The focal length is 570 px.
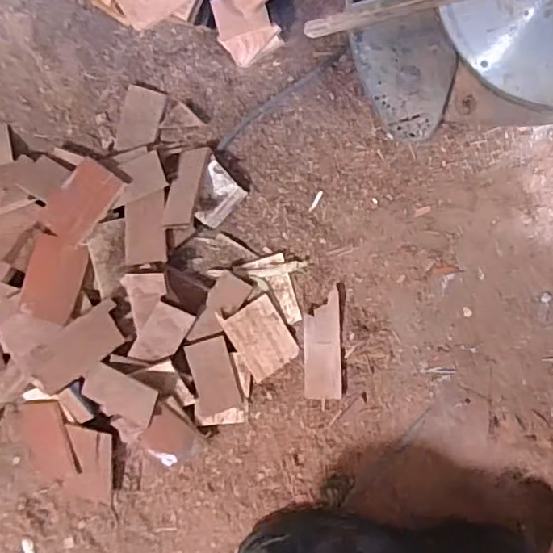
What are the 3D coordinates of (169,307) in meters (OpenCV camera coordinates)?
(-0.093, 0.026, 0.553)

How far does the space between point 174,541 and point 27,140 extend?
43.0 cm

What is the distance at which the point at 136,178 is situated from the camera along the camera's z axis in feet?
1.797

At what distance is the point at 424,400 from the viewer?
0.546m

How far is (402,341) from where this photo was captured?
0.543 metres

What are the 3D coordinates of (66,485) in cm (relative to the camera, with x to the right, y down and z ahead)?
(-20.3, 20.4, 64.6)

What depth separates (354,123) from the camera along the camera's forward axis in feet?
1.680

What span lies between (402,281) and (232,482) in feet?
0.867

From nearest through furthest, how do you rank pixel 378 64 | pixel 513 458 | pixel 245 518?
pixel 378 64 < pixel 513 458 < pixel 245 518

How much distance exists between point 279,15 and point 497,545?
0.534 m

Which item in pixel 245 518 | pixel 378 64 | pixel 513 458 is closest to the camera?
pixel 378 64

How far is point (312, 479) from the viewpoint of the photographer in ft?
1.921

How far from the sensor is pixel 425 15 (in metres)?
0.433

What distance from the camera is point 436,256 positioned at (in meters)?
0.520

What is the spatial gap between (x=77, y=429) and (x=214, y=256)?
0.218m

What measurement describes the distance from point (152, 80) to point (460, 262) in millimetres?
338

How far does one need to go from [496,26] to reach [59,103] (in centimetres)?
41.4

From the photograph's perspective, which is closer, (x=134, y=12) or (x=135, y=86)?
(x=134, y=12)

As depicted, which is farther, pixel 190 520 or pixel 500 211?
pixel 190 520

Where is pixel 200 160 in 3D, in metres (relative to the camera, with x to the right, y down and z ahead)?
(-0.067, -0.109, 0.535)

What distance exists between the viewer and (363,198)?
52.4 centimetres

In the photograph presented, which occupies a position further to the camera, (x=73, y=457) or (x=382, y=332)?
(x=73, y=457)

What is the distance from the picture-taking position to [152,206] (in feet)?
1.797
